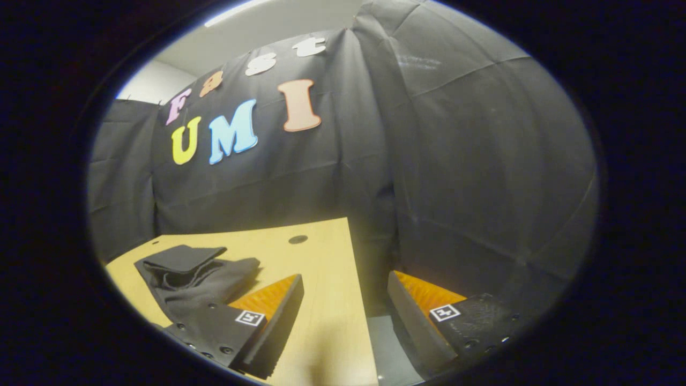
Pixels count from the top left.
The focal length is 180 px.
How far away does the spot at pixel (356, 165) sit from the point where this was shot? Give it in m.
about 0.646 meters

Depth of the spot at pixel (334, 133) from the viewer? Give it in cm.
about 63.6 centimeters

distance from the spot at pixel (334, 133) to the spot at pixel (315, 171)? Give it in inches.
about 7.5 inches

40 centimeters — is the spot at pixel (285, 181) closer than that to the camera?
no

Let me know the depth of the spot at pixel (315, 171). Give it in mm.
about 668 millimeters

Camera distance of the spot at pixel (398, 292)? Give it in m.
about 0.104 meters

